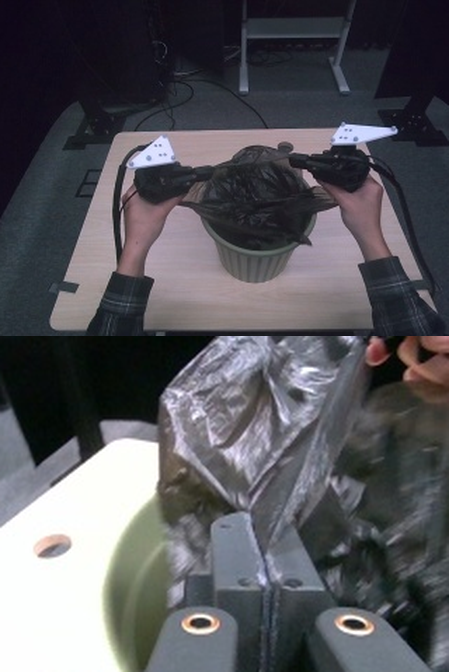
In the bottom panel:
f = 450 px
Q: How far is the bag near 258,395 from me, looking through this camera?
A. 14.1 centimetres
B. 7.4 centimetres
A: A
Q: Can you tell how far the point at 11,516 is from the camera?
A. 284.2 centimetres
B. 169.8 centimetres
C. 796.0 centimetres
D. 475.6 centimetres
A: B
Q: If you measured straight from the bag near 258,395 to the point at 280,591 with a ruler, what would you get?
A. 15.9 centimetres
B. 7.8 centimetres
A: B
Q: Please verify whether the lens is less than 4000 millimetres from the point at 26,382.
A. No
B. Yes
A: B
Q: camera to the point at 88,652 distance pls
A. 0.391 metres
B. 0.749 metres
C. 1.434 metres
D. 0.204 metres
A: A
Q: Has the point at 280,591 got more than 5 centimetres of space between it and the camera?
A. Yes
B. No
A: A
